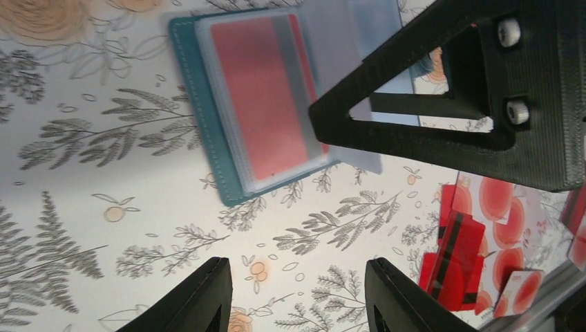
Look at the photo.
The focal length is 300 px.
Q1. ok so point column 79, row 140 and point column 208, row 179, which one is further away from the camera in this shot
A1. point column 208, row 179

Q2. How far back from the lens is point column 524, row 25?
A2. 2.8 in

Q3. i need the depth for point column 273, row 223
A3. 7.5 in

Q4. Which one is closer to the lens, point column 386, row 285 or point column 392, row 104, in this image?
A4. point column 386, row 285

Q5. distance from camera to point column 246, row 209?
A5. 7.2 in

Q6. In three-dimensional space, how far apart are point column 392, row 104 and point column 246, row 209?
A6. 4.1 in

